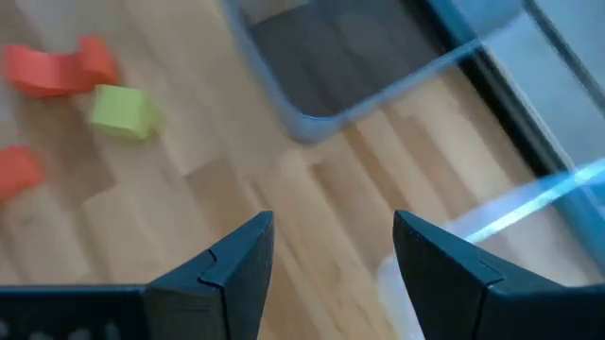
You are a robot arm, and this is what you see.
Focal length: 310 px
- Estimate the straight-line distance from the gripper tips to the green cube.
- 19.4 cm
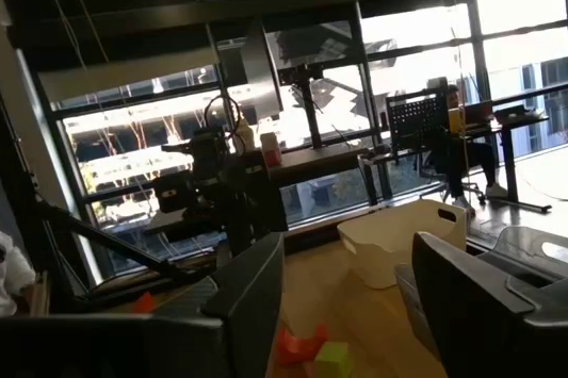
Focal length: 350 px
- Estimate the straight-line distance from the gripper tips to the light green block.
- 30.1 cm
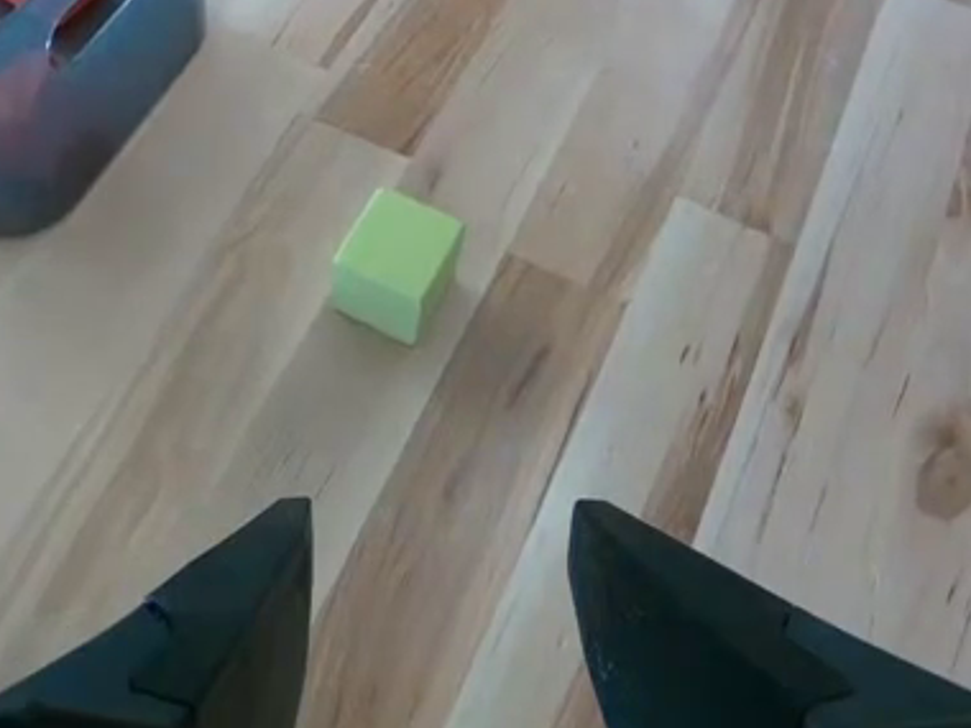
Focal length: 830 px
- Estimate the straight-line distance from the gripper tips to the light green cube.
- 14.2 cm
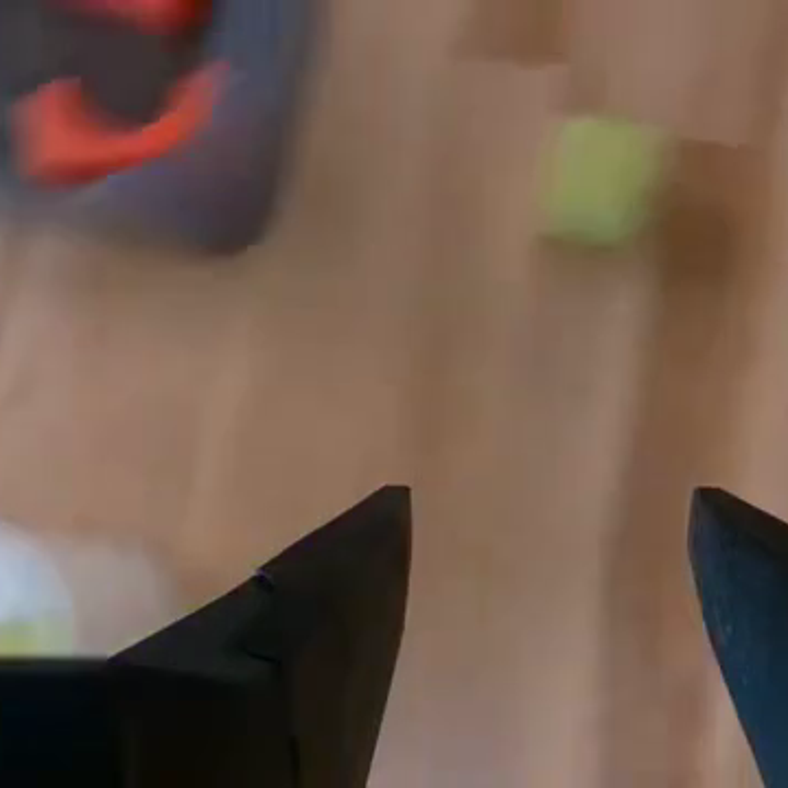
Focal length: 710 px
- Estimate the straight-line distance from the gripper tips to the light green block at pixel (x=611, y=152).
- 15.8 cm
